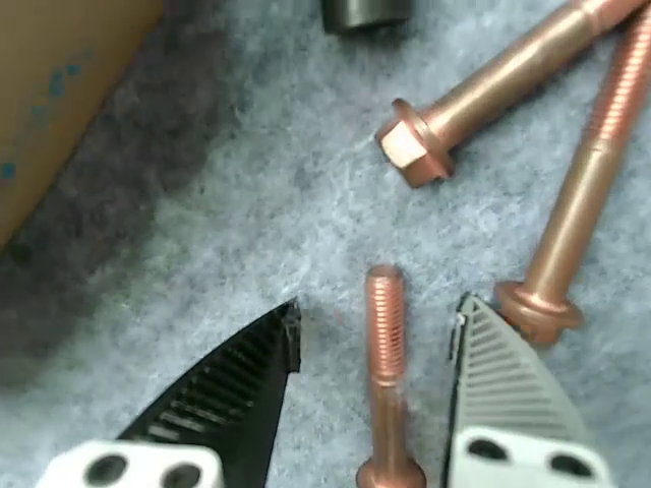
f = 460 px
(1) The copper bolt near (386,347) — depth (inches)?
Solution: Approx. 4.8 in.
(2) Length of the straight line joining the copper bolt near (386,347) and pixel (64,389) (inches)?
Solution: Approx. 3.9 in.
(3) Distance between pixel (44,87) and pixel (349,266) please
Give it in inches.
Solution: Approx. 3.0 in.
